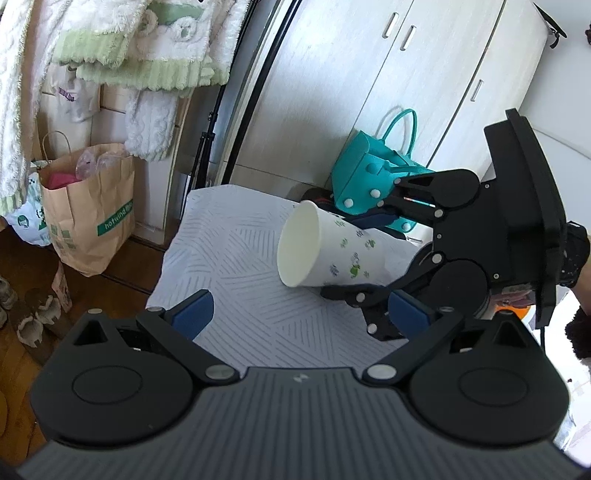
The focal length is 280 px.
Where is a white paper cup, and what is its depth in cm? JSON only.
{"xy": [325, 251], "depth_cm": 20.1}
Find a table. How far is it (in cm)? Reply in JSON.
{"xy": [236, 259], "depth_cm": 22.5}
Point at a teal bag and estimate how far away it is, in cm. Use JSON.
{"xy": [369, 185], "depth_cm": 71.4}
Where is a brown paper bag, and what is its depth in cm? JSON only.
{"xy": [89, 211], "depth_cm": 57.1}
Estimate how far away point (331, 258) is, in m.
0.205
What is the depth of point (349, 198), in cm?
74.5
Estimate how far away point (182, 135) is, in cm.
89.5
